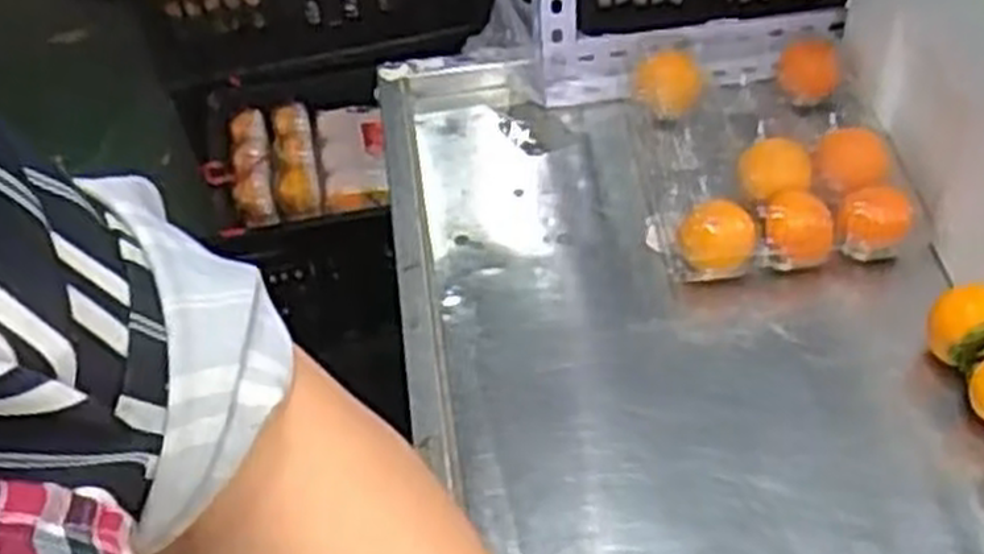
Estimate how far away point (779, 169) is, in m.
0.705
